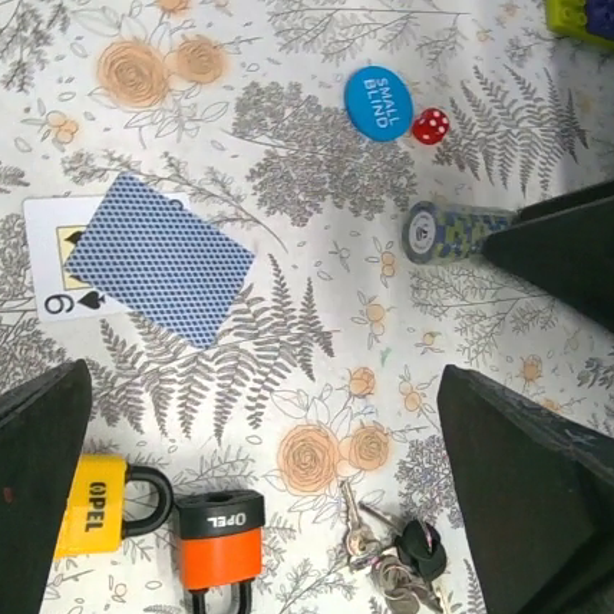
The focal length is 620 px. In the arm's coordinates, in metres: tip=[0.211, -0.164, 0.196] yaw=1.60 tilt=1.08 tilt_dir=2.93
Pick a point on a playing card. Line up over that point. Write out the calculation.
Playing card: pixel (71, 299)
Where the gripper would land: (117, 391)
Gap right in the image: about -0.026 m
Gap up in the image: about 0.046 m
Image right, in the arm's axes = (cos(yaw), sin(yaw)) = (cos(1.60), sin(1.60)) = (-0.029, 1.000)
Image up, in the arm's axes = (-sin(yaw), cos(yaw)) = (-1.000, -0.029)
Move = gap right * image right + gap up * image up = -0.026 * (-0.029, 1.000) + 0.046 * (-1.000, -0.029) = (-0.045, -0.027) m
Target = tip + move = (0.211, -0.164) + (-0.045, -0.027) = (0.166, -0.191) m
Length of the move = sqrt((-0.045)^2 + (-0.027)^2) = 0.052 m
Lined up before moving (within 0.02 m)? 0.052 >= 0.02, so no
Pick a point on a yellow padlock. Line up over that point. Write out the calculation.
Yellow padlock: pixel (95, 528)
Where the gripper would land: (117, 391)
Gap right in the image: about -0.013 m
Gap up in the image: about -0.063 m
Image right, in the arm's axes = (cos(yaw), sin(yaw)) = (cos(1.60), sin(1.60)) = (-0.029, 1.000)
Image up, in the arm's axes = (-sin(yaw), cos(yaw)) = (-1.000, -0.029)
Move = gap right * image right + gap up * image up = -0.013 * (-0.029, 1.000) + (-0.063) * (-1.000, -0.029) = (0.063, -0.011) m
Target = tip + move = (0.211, -0.164) + (0.063, -0.011) = (0.274, -0.175) m
Length of the move = sqrt(0.063^2 + (-0.011)^2) = 0.064 m
Lined up before moving (within 0.02 m)? 0.064 >= 0.02, so no
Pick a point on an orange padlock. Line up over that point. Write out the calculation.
Orange padlock: pixel (223, 517)
Where the gripper would land: (117, 391)
Gap right in the image: about 0.049 m
Gap up in the image: about -0.061 m
Image right, in the arm's axes = (cos(yaw), sin(yaw)) = (cos(1.60), sin(1.60)) = (-0.029, 1.000)
Image up, in the arm's axes = (-sin(yaw), cos(yaw)) = (-1.000, -0.029)
Move = gap right * image right + gap up * image up = 0.049 * (-0.029, 1.000) + (-0.061) * (-1.000, -0.029) = (0.060, 0.051) m
Target = tip + move = (0.211, -0.164) + (0.060, 0.051) = (0.271, -0.113) m
Length of the move = sqrt(0.060^2 + 0.051^2) = 0.079 m
Lined up before moving (within 0.02 m)? 0.079 >= 0.02, so no
